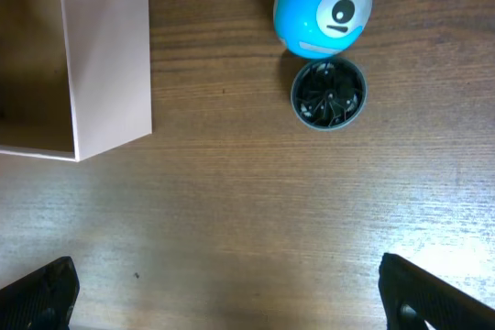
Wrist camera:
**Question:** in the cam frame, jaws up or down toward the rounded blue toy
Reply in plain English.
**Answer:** Up, in its own frame.

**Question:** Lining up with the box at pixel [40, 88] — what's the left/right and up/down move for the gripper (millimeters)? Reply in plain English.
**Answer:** Correction is 179 mm to the left and 18 mm up.

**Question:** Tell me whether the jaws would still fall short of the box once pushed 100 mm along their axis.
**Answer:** yes

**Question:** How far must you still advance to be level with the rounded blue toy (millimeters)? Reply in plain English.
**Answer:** Something like 121 mm.

